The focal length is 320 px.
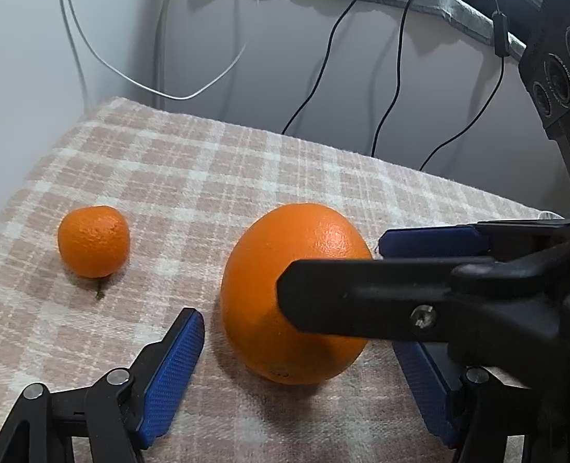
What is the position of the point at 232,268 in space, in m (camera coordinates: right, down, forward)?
(-0.019, 0.013, 0.112)

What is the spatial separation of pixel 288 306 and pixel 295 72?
0.402 m

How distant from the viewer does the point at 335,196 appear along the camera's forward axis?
0.230 metres

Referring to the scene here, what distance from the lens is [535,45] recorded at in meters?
0.086

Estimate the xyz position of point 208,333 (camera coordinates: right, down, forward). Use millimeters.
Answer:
(-35, 46, 137)

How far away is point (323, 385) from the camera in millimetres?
133

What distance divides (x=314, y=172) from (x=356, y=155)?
5.9 cm

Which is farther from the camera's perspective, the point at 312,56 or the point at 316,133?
the point at 316,133

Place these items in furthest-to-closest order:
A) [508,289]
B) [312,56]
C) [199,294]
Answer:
1. [312,56]
2. [199,294]
3. [508,289]

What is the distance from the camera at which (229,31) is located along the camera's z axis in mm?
356

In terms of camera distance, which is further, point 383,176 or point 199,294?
point 383,176

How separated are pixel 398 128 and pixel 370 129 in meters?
0.046

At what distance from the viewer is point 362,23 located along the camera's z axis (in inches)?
13.59

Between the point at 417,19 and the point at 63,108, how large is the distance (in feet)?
1.393

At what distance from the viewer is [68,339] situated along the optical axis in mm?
113

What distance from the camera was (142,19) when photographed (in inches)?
11.30

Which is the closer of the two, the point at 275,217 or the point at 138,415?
the point at 138,415

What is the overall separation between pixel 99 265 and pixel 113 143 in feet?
0.407

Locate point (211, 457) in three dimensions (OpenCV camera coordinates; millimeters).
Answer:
(-29, 86, 97)

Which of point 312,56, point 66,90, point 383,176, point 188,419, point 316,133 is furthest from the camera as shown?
point 316,133

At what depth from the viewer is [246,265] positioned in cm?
10.7

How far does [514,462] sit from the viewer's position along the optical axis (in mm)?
108

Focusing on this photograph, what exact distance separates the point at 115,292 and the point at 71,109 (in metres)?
0.180
